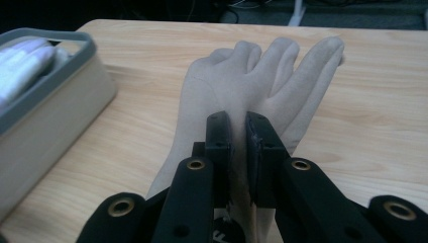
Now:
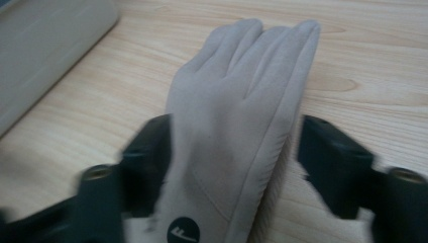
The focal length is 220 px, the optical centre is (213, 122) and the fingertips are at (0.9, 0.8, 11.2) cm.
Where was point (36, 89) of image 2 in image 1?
[52, 157]
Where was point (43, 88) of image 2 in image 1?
[57, 155]
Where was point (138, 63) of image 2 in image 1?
[131, 131]
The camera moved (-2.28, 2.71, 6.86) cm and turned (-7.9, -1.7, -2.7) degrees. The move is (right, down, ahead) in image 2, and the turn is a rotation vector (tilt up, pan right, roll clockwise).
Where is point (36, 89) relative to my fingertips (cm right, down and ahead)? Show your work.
Match in image 1: (52, 157)
Lens distortion: small
With the camera's turn undone = (52, 157) rotated by (7.9, 1.7, 2.7) degrees = (63, 119)
Parallax in y = 119 - 89 = 30 px
Pixels from centre = 119 - 122 = -3 px
Depth = (focal length × move down - pixels from centre × move ahead) / parallax = (220 × 2.71 - (-3) × 6.86) / 30 = (596.2 - (-20.58)) / 30 = 616.78 / 30 = 20.6 cm
Right of the camera = (x - centre x) × depth / focal length = (36 - 213) × 20.6 / 220 = -16.6 cm
Down from the camera = (y - centre y) × depth / focal length = (89 - 122) × 20.6 / 220 = -3.1 cm
From the fingertips = (right, down, depth) - fingertips = (-16.6, -3.1, 20.6) - (0.9, 0.8, 11.2) = (-17.5, -3.9, 9.4) cm
Would closing now pinch that exact spot? no
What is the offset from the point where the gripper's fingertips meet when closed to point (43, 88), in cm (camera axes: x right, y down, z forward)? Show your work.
Match in image 1: (57, 155)
Lens distortion: small
With the camera's turn undone = (57, 155) rotated by (7.9, 1.7, 2.7) degrees = (67, 117)
Parallax in y = 117 - 88 = 29 px
Pixels from centre = 117 - 122 = -5 px
Depth = (focal length × move down - pixels from centre × move ahead) / parallax = (220 × 2.71 - (-5) × 6.86) / 29 = (596.2 - (-34.3)) / 29 = 630.5 / 29 = 21.7 cm
Right of the camera = (x - centre x) × depth / focal length = (43 - 213) × 21.7 / 220 = -16.8 cm
Down from the camera = (y - centre y) × depth / focal length = (88 - 122) × 21.7 / 220 = -3.4 cm
From the fingertips = (right, down, depth) - fingertips = (-16.8, -3.4, 21.7) - (0.9, 0.8, 11.2) = (-17.7, -4.2, 10.5) cm
Would closing now pinch that exact spot? no
